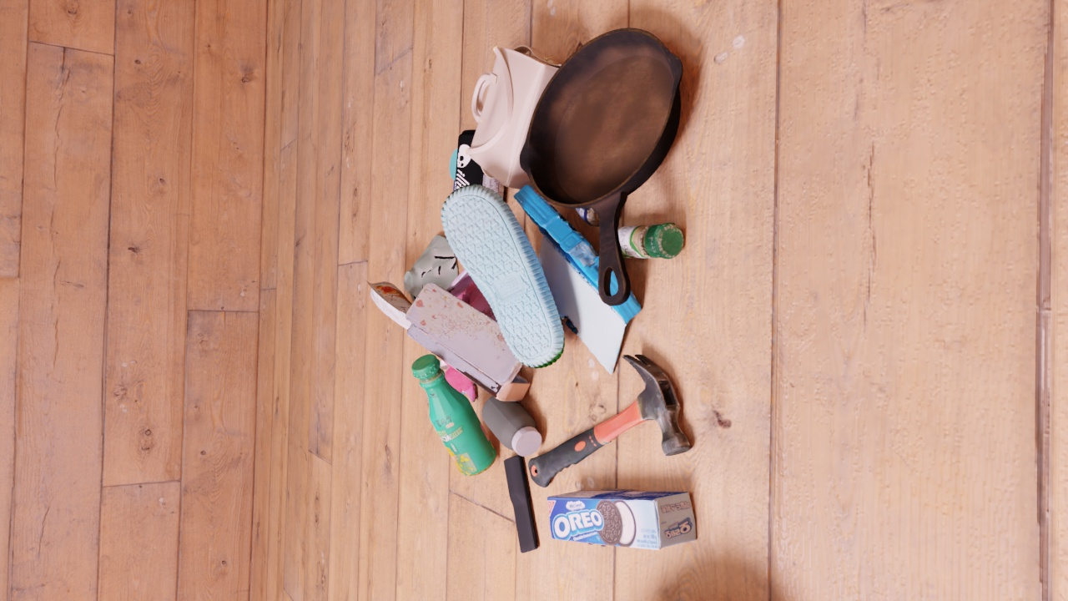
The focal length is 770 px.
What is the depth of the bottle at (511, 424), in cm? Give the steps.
Endpoints: (489, 398), (536, 453)
Actual size ≈ 10.8 cm
Size in the image = √((536 − 489)² + (453 − 398)²) = 72 px
Distance from the camera = focal length × actual size / size in the image = 770 × 10.8 / 72 = 115.5 cm
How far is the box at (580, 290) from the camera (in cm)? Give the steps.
Endpoints: (514, 196), (625, 329)
Actual size ≈ 23.2 cm
Size in the image = √((625 − 514)² + (329 − 196)²) = 173 px
Distance from the camera = focal length × actual size / size in the image = 770 × 23.2 / 173 = 103.3 cm
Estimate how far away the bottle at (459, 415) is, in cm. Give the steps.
Endpoints: (418, 357), (482, 472)
Actual size ≈ 20.6 cm
Size in the image = √((482 − 418)² + (472 − 357)²) = 132 px
Distance from the camera = focal length × actual size / size in the image = 770 × 20.6 / 132 = 120.2 cm
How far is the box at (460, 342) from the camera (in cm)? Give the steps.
Endpoints: (412, 302), (529, 384)
Actual size ≈ 22.1 cm
Size in the image = √((529 − 412)² + (384 − 302)²) = 143 px
Distance from the camera = focal length × actual size / size in the image = 770 × 22.1 / 143 = 119.0 cm
